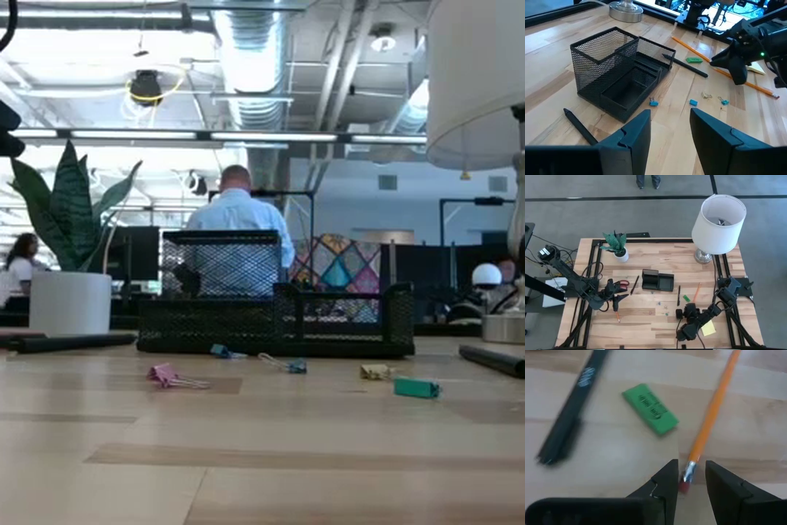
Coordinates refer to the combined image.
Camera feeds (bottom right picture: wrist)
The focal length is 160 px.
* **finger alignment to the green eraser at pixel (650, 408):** Left by 1.1in and up by 1.4in
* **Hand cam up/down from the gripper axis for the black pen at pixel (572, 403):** Up
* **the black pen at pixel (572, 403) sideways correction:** Left by 3.1in
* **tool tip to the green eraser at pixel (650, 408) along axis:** 0.7in
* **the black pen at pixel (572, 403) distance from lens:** 4.0in
